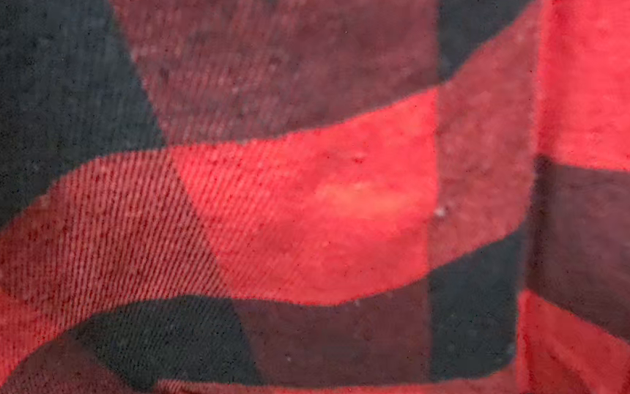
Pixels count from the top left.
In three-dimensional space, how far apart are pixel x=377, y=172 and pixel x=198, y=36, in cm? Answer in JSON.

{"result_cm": 2.8}

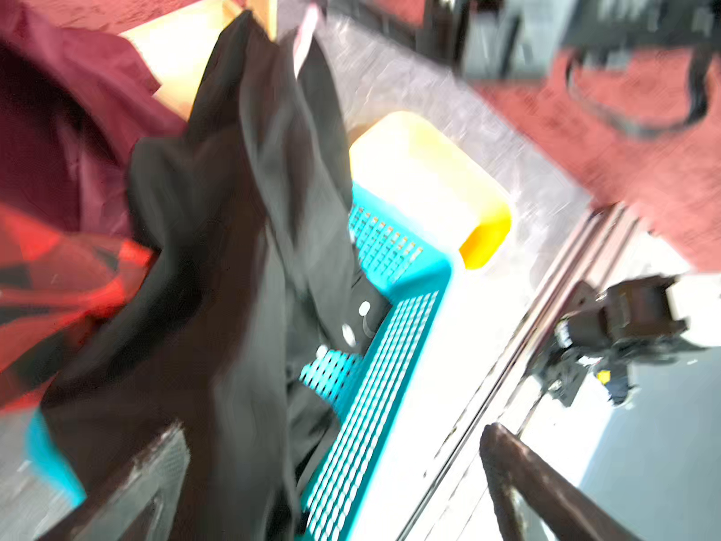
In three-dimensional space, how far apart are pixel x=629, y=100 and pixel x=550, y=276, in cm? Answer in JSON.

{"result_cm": 30.0}

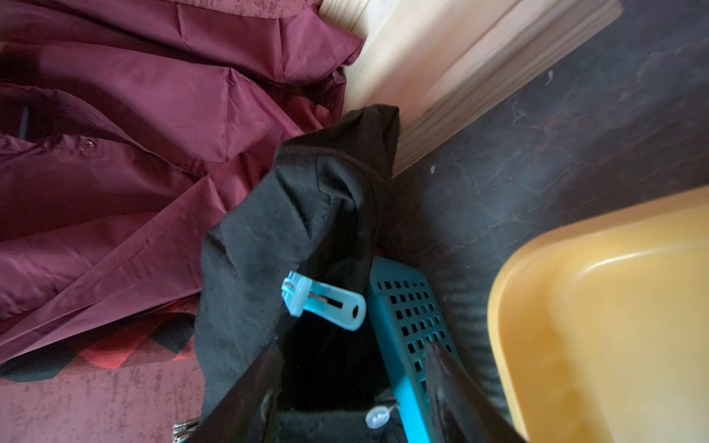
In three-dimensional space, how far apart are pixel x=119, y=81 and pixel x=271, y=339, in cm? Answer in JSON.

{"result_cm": 35.5}

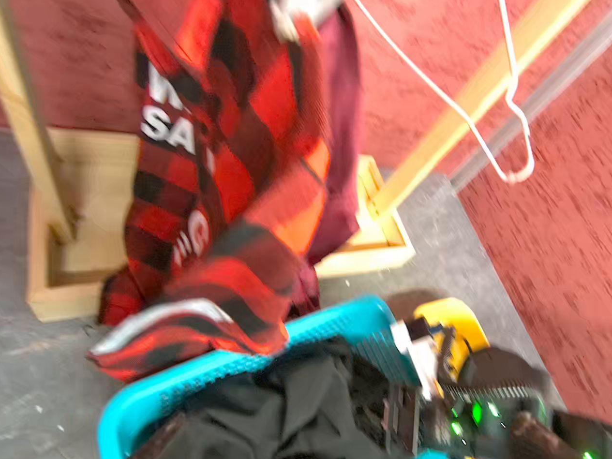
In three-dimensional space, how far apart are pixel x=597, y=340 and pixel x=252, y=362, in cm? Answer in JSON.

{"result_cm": 72.0}

